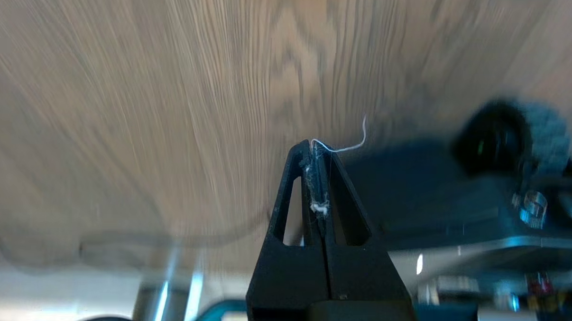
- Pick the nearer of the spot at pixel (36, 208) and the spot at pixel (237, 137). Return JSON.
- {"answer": "spot at pixel (237, 137)"}
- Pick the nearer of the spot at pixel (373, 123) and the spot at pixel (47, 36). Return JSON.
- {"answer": "spot at pixel (47, 36)"}
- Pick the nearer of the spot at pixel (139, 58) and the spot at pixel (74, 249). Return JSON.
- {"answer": "spot at pixel (139, 58)"}
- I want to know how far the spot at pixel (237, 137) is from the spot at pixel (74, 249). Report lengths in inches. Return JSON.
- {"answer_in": 29}
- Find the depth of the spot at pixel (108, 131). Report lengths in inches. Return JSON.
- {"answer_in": 21}
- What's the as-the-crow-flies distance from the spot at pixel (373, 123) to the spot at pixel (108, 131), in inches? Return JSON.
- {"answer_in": 18}
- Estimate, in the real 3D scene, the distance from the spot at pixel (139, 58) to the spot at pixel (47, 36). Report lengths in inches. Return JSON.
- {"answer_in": 5}
